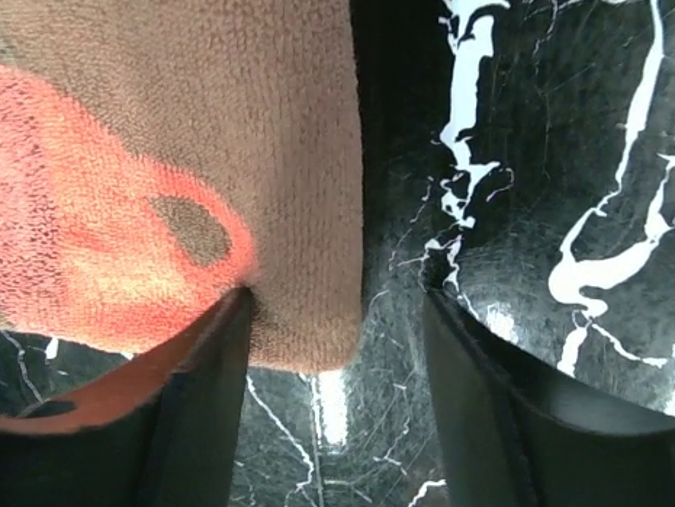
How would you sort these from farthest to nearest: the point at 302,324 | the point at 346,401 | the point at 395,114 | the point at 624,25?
the point at 346,401
the point at 302,324
the point at 395,114
the point at 624,25

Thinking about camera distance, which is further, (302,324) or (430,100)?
(302,324)

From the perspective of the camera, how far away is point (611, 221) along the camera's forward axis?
0.129 m

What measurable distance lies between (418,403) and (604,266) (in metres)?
0.074

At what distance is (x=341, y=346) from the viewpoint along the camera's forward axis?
0.154m

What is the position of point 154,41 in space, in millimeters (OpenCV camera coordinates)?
(-37, -43, 115)

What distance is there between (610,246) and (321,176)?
2.75 inches

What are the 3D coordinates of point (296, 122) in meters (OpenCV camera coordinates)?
(-0.008, -0.027, 0.118)

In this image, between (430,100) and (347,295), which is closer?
(430,100)

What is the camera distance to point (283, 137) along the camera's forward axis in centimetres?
12.0

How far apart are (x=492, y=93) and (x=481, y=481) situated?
76 millimetres

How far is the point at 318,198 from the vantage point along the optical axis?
0.128m

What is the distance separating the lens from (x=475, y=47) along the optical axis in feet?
0.373

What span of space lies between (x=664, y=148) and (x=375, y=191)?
0.064 metres

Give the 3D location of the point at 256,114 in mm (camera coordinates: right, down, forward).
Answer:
(-17, -29, 118)

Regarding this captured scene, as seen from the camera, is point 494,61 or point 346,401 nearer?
point 494,61

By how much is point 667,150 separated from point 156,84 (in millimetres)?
109

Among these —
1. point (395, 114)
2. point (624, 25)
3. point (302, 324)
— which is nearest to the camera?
point (624, 25)

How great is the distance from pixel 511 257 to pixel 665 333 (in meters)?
0.044

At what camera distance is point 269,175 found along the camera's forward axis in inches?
4.94

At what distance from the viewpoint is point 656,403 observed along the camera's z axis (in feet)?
0.516

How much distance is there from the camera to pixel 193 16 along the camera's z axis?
0.110 m

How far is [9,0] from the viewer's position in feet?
0.384
